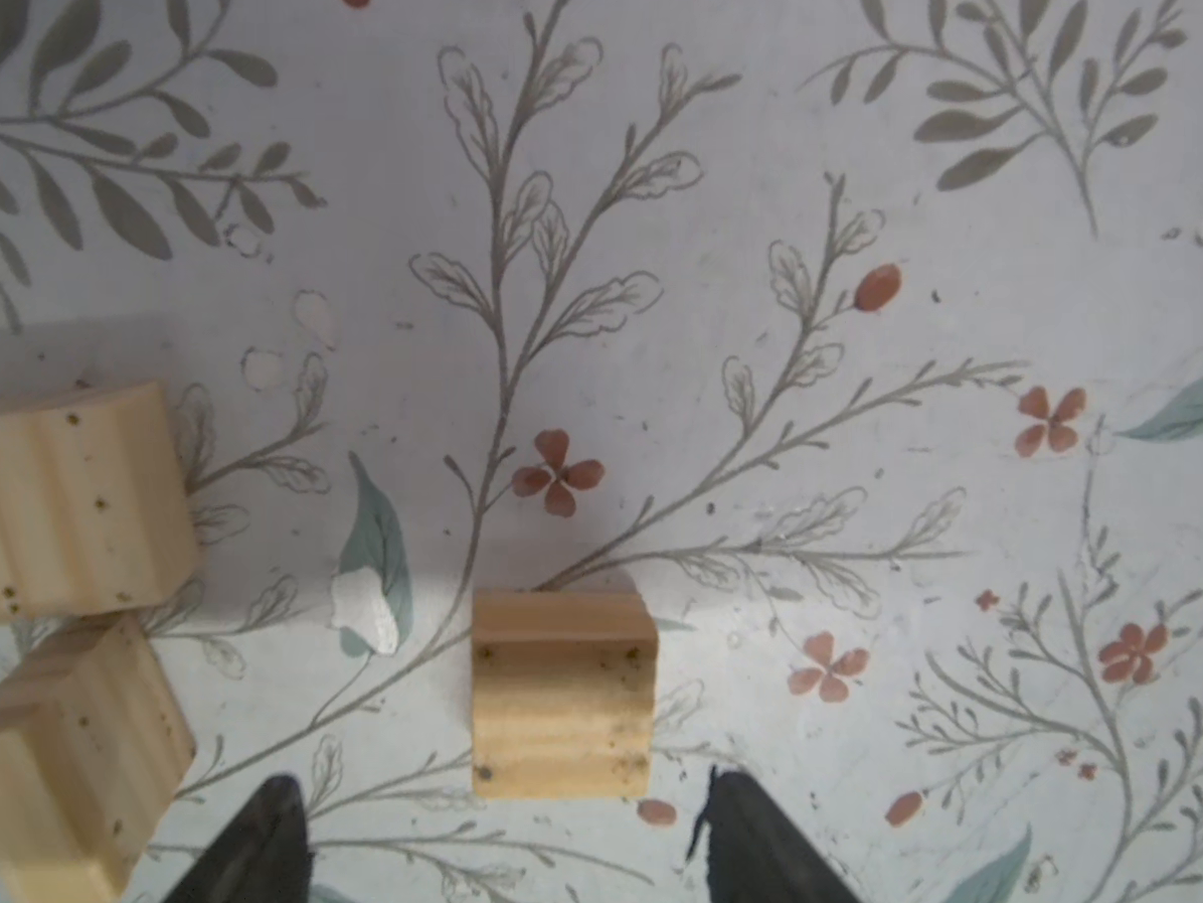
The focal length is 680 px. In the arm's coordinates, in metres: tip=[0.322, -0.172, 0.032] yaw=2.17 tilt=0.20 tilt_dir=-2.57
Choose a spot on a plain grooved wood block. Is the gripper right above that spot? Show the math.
Plain grooved wood block: pixel (59, 473)
Going straight down, the gripper lands at: (510, 732)
Offset right in the picture: about -0.064 m
Offset up in the picture: about 0.043 m
Picture right, in the arm's axes = (cos(yaw), sin(yaw)) = (cos(2.17), sin(2.17)) = (-0.564, 0.826)
Picture up, in the arm's axes = (-sin(yaw), cos(yaw)) = (-0.826, -0.564)
Move = offset right * picture right + offset up * picture up = -0.064 * (-0.564, 0.826) + 0.043 * (-0.826, -0.564) = (0.001, -0.077) m
Goal = tip + move = (0.322, -0.172) + (0.001, -0.077) = (0.323, -0.249) m
Distance to move = sqrt(0.001^2 + (-0.077)^2) = 0.077 m
Lined up (within 0.02 m)? 0.077 >= 0.02, so no
